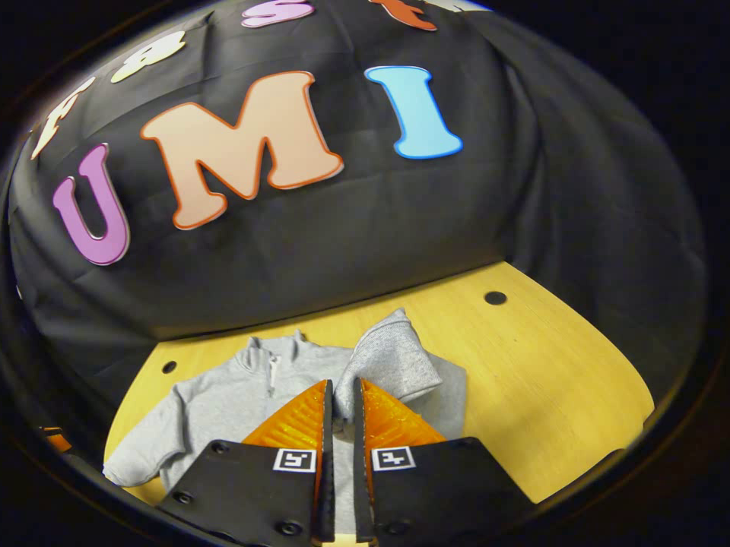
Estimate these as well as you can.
From where the picture was taken, the spot at pixel (298, 305) is about 53.0 cm away.
The distance between the lens and the spot at pixel (230, 415) is 30.4 cm.
The 3D distance between the spot at pixel (439, 148) and the spot at pixel (230, 415) comes to 74.1 cm.
The estimated depth of the spot at pixel (439, 148) from the camera is 46.8 cm.
Ranking the spot at pixel (174, 365) and the spot at pixel (480, 267) by depth, the farther comes out as the spot at pixel (480, 267).
Taking depth into account, the spot at pixel (298, 305) and the spot at pixel (174, 365) are 39.6 cm apart.
